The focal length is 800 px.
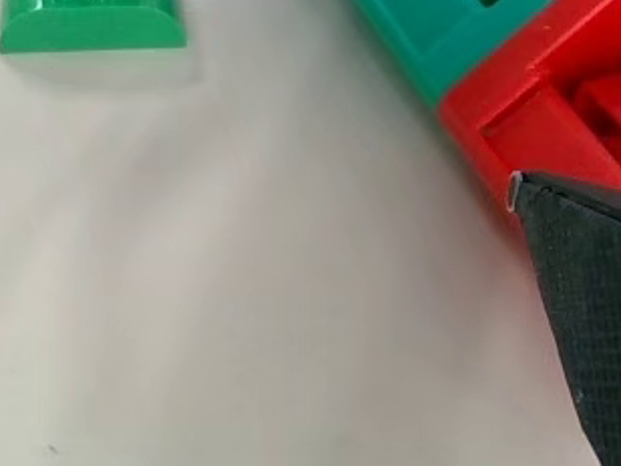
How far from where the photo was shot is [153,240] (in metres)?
0.216

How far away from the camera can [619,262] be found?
0.280 ft

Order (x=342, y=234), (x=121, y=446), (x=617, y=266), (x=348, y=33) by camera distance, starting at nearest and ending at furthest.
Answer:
(x=617, y=266) → (x=121, y=446) → (x=342, y=234) → (x=348, y=33)

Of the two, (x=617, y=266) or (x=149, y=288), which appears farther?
(x=149, y=288)

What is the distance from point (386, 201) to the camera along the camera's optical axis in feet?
0.771

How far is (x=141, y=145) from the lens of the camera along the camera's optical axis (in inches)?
9.22

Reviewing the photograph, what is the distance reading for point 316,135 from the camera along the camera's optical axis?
24.6 centimetres

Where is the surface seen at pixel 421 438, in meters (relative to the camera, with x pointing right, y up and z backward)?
(0.025, -0.048, -0.198)

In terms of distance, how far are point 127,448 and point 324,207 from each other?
0.283 ft

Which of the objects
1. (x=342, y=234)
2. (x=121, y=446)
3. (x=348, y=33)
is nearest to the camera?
(x=121, y=446)

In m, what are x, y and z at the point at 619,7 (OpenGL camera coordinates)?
(0.076, 0.056, -0.201)

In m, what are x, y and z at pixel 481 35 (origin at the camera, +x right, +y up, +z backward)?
(0.046, 0.054, -0.219)

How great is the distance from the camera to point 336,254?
223 mm

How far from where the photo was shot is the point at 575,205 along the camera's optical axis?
0.094m

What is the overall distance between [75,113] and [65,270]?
56 millimetres

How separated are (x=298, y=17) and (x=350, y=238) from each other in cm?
9.2

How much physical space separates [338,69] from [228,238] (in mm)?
77

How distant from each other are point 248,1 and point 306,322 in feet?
0.413

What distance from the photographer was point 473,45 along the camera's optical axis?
221 millimetres

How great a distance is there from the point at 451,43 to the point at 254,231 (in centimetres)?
7.6

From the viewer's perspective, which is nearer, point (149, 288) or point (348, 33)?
point (149, 288)

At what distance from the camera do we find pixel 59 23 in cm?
24.1

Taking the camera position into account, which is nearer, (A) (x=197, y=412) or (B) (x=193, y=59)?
(A) (x=197, y=412)
